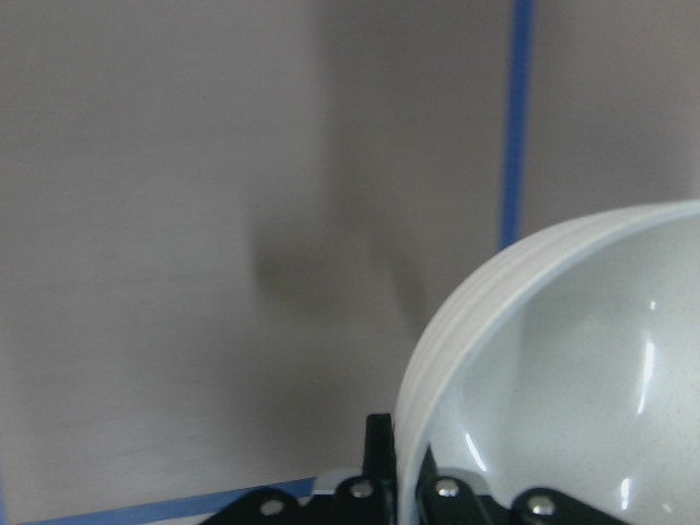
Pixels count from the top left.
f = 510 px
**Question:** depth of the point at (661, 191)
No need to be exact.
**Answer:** Approximately 238mm.

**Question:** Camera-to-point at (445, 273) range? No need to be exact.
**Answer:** Approximately 231mm.

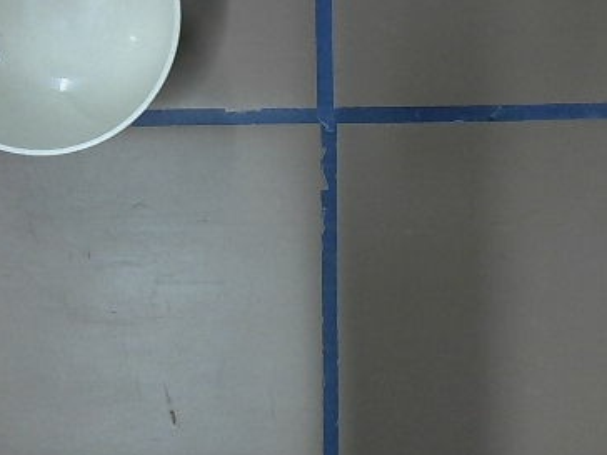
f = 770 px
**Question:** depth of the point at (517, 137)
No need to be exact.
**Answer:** Approximately 480mm.

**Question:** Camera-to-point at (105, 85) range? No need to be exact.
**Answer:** Approximately 471mm.

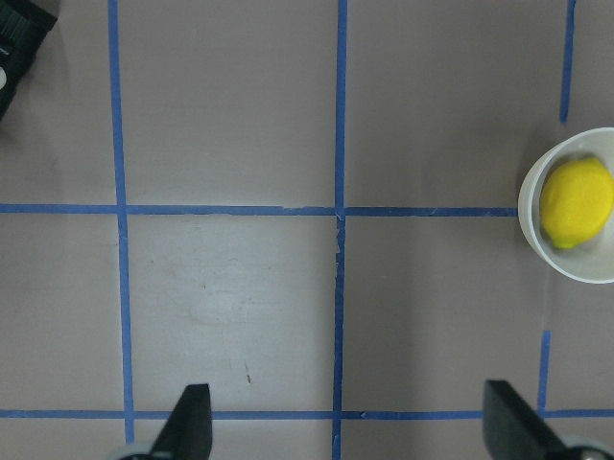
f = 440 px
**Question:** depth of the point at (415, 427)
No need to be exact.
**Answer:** Approximately 525mm.

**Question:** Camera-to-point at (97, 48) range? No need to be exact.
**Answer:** Approximately 468mm.

